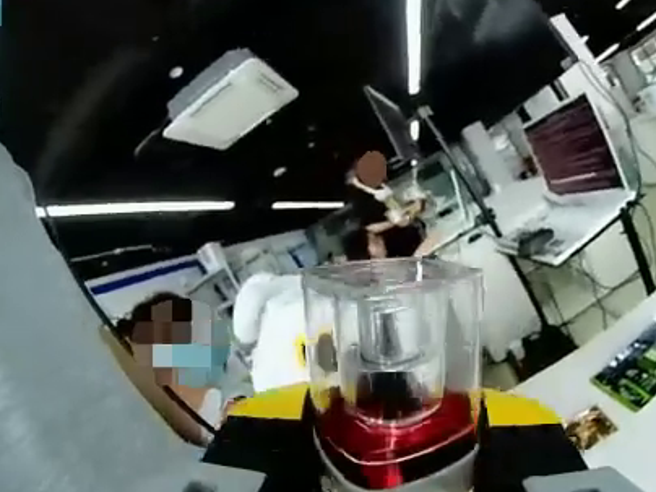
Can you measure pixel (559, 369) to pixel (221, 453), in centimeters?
53.0 centimeters
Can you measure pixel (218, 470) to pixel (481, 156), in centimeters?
542.9 centimeters
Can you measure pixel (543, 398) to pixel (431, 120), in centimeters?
135.4 centimeters
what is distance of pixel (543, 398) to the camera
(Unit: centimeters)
38.6 centimeters
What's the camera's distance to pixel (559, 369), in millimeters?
416 millimeters
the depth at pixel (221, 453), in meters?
0.070 meters
